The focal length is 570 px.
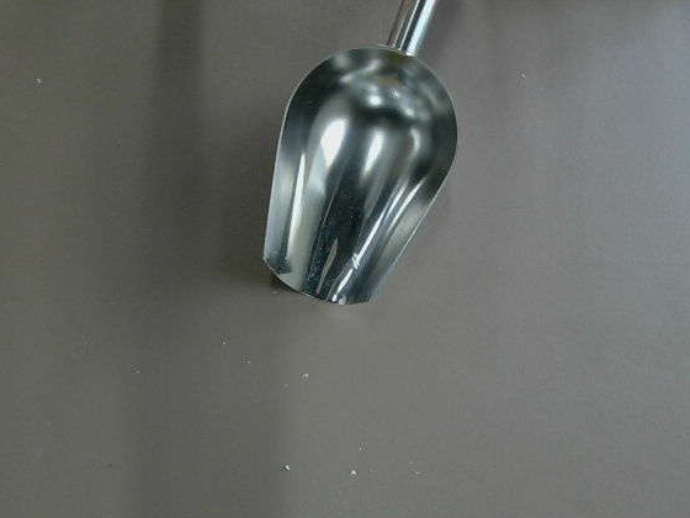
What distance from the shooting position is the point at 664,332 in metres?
0.343

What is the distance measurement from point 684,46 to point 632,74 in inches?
1.50

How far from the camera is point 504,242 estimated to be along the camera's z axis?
34.7 cm

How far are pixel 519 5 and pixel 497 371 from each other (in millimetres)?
228

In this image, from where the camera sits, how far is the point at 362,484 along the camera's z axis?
1.131 feet

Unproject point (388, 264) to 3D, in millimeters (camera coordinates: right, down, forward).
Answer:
(26, 3, 334)

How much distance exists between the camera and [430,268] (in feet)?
1.140

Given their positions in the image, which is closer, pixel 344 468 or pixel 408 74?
pixel 408 74

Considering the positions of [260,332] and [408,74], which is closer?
[408,74]

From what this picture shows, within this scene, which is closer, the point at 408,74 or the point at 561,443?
the point at 408,74

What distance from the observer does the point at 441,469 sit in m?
0.344

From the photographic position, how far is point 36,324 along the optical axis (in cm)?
35.2

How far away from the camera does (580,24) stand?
0.349 metres

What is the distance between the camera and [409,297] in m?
0.347

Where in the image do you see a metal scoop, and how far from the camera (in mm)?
(359, 197), 327 mm

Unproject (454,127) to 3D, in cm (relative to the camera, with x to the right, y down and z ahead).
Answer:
(5.9, -7.1, 30.6)

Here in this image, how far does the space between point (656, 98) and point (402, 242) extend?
0.185 m

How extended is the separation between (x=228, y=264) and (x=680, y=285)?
27.7cm
